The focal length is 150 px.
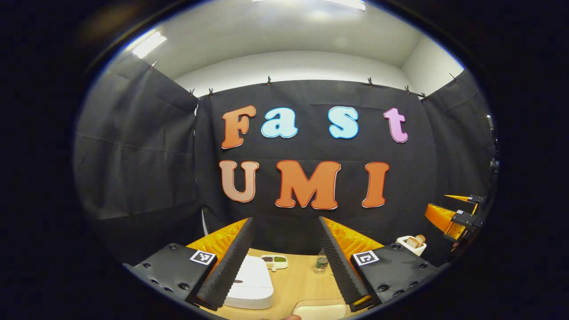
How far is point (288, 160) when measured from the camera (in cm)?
81.2

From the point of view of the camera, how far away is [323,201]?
0.734m

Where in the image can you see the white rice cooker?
(251,284)

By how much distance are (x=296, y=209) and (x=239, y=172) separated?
469mm

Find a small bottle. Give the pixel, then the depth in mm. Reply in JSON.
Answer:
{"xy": [321, 263], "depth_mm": 474}

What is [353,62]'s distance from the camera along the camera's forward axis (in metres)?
0.852

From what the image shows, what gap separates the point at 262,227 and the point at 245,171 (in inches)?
17.23

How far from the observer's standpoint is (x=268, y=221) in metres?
0.827

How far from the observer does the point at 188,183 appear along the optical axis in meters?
0.876

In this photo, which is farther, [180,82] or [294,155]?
[180,82]

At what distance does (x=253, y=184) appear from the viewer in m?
0.879

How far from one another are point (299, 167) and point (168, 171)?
2.791 ft

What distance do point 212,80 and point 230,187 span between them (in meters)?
1.266

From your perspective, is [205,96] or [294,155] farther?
[205,96]

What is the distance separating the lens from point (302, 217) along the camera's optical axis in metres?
0.766

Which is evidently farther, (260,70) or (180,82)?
(180,82)

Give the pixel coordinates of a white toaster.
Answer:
(411, 246)

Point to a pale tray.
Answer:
(318, 309)

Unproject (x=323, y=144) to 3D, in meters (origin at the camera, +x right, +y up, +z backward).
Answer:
(0.215, 0.107, -0.768)

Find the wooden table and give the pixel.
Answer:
(297,280)

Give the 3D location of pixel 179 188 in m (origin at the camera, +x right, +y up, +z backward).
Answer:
(-0.732, -0.214, -0.774)

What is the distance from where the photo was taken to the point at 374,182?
62.8cm
